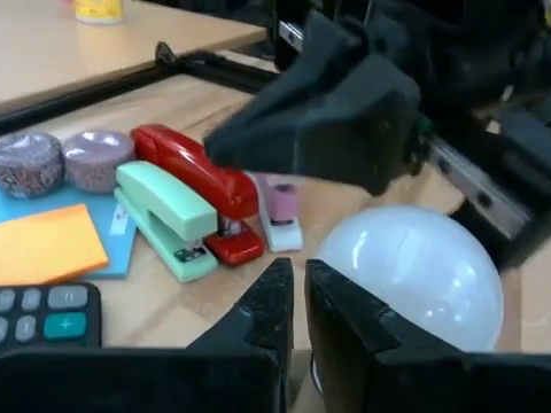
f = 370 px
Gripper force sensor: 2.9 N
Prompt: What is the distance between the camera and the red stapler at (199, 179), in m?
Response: About 0.286 m.

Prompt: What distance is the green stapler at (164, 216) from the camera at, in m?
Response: About 0.264 m.

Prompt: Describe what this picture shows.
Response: Black robot grippers are near a shiny white rounded object, with red and mint green staplers, sticky notes and a dark keypad with grey and teal buttons nearby.

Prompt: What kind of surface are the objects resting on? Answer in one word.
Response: Table

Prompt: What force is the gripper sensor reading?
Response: 2.9 N

